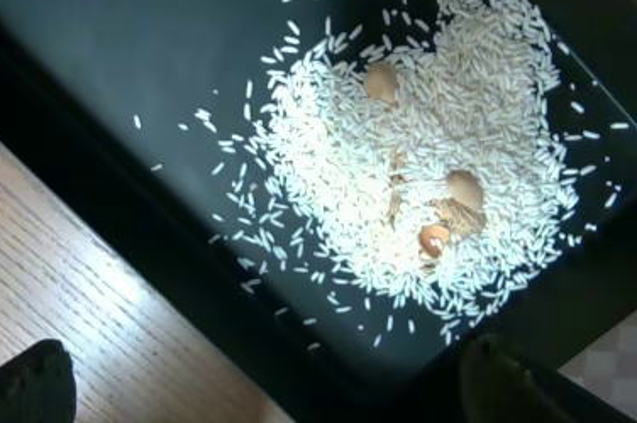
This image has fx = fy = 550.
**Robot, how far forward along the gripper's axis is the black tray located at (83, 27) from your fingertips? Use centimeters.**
roughly 16.1 centimeters

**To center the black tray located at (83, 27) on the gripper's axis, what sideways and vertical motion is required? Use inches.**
2.9 inches left and 1.0 inches up

